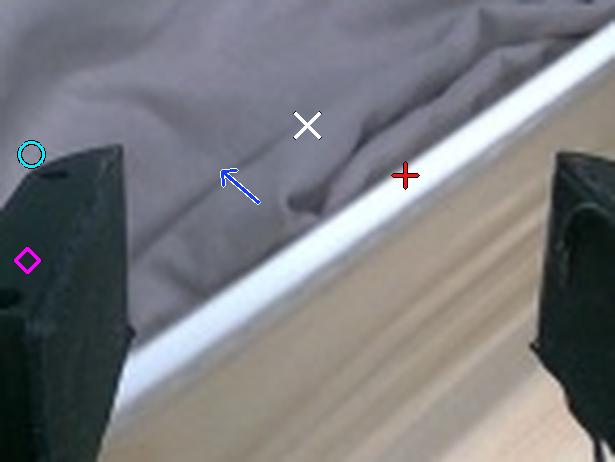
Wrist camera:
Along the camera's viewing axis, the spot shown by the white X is 23.4 cm out.
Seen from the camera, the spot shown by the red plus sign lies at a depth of 16.2 cm.
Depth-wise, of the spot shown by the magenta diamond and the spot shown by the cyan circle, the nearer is the spot shown by the magenta diamond.
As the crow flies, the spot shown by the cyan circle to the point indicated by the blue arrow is 4.6 cm.
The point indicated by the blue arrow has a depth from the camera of 22.5 cm.
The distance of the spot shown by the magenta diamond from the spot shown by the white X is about 15.7 cm.
